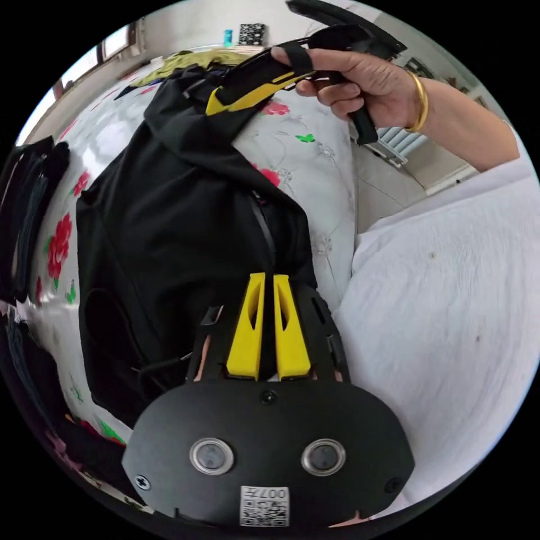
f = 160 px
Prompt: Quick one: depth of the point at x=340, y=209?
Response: 203 mm

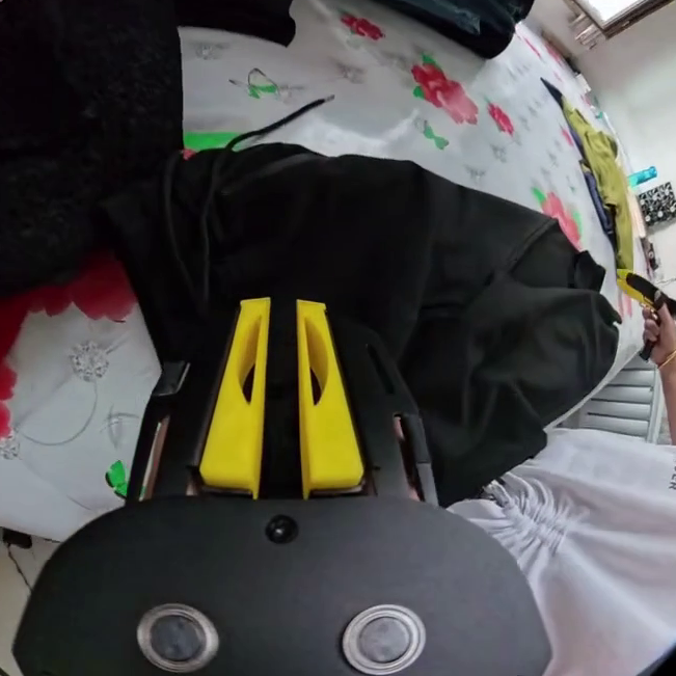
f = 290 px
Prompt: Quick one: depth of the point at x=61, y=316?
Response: 175 mm

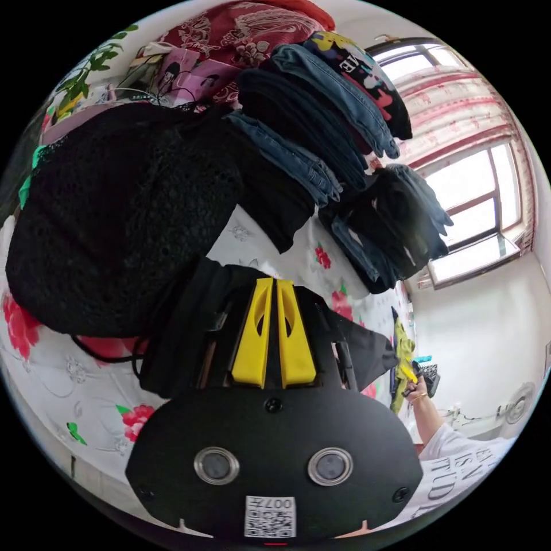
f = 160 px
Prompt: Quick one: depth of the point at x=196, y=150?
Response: 154 mm

